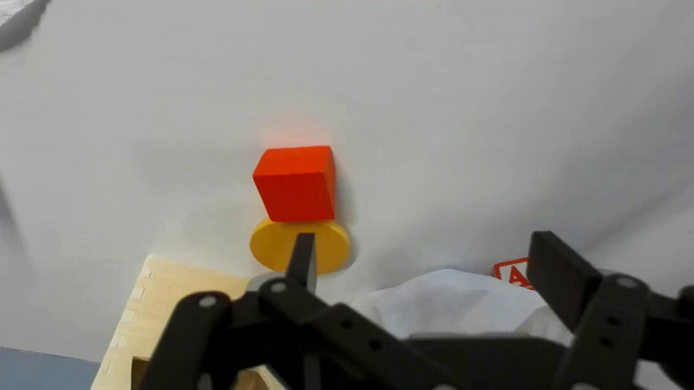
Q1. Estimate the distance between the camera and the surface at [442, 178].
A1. 25.0 centimeters

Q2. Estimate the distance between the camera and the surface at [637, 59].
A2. 18.9 centimeters

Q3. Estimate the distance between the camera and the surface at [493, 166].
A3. 24.2 centimeters

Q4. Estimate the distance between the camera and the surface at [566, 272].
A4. 13.3 centimeters

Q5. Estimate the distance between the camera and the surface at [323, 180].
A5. 21.4 centimeters

